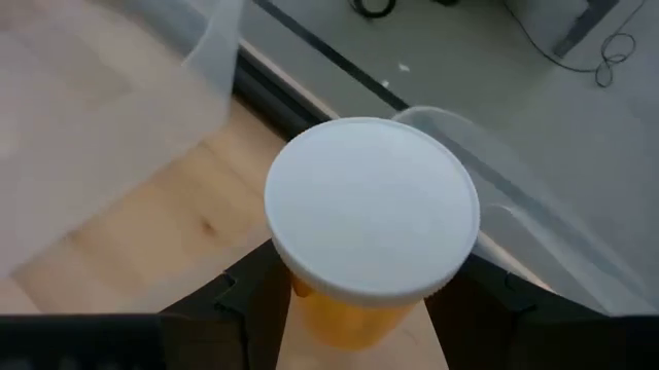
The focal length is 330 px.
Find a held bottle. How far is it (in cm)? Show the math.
Position in the image: (372, 228)
Edges: (266, 212), (479, 212)
Apparent span = 479 - 266 = 213 px
Physical span: about 4.4 cm
Distance from the camera = focal length * physical span / apparent span = 330 * 4.4 / 213 = 6.8 cm
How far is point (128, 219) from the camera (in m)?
0.150
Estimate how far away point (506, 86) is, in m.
1.734
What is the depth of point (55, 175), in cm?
15.3
